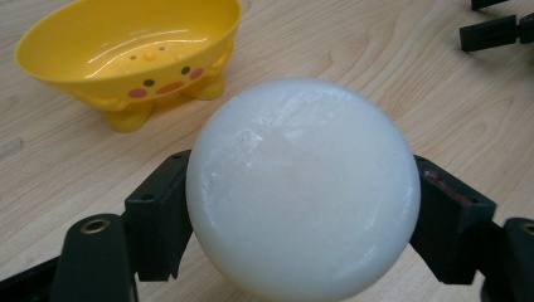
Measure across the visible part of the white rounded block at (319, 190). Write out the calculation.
True size ≈ 6.1 cm
Opposite edges: (187, 190), (418, 190)
Apparent size = 418 - 187 = 231 px
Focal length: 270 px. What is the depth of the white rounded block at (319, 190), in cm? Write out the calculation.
Distance = focal length × true size / apparent size = 270 × 6.1 / 231 = 7.1 cm
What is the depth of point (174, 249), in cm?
7.4
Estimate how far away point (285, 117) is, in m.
0.075
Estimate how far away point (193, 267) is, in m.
0.152
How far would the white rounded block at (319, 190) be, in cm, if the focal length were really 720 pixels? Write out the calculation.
Distance = focal length × true size / apparent size = 720 × 6.1 / 231 = 19.0 cm
